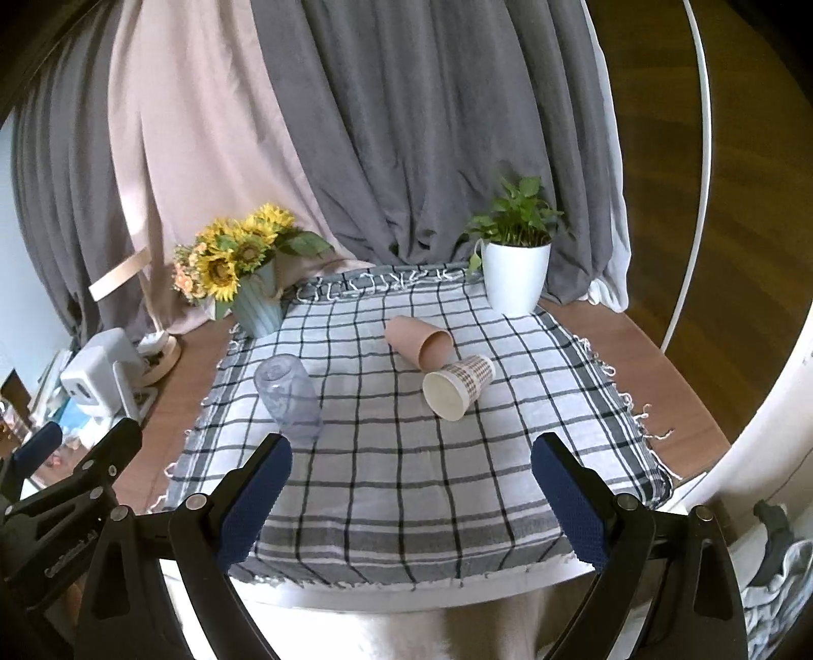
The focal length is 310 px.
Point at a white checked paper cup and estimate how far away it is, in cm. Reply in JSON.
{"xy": [452, 388], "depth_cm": 39.6}
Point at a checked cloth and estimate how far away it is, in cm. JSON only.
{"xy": [399, 496], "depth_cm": 34.2}
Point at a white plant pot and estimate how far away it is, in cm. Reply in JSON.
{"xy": [514, 273], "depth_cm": 54.9}
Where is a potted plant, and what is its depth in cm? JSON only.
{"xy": [518, 232], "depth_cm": 52.4}
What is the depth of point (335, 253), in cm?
74.5
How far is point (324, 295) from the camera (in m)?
0.752
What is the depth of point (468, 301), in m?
0.675
